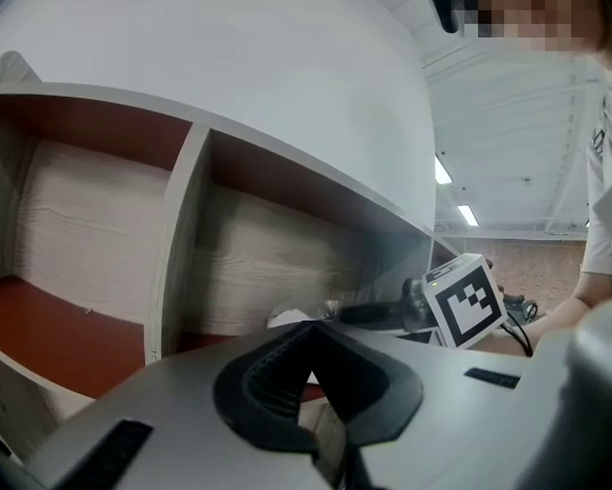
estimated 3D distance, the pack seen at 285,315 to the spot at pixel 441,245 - 28.9 cm
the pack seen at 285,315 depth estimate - 20.7 cm
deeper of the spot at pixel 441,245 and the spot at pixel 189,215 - the spot at pixel 441,245
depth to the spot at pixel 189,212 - 10.7 cm
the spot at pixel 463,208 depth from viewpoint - 229.3 cm
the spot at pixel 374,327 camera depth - 15.6 cm
